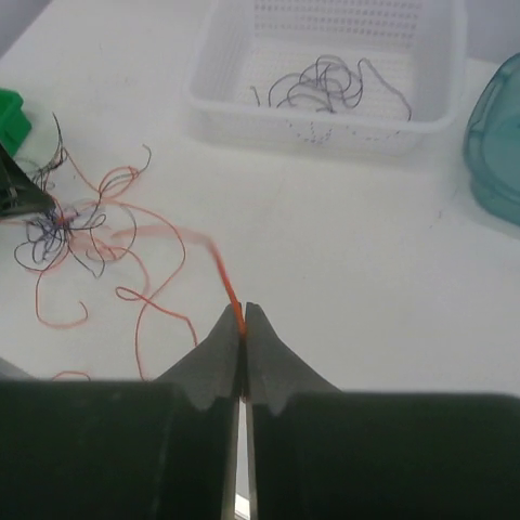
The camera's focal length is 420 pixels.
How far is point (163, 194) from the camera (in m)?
0.619
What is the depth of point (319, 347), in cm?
51.1
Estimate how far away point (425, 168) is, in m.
0.593
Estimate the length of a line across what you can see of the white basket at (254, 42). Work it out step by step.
Real size ~ 35.4 cm
Edges: (187, 77), (463, 77)
Size in the image = 463 - 187 = 276 px
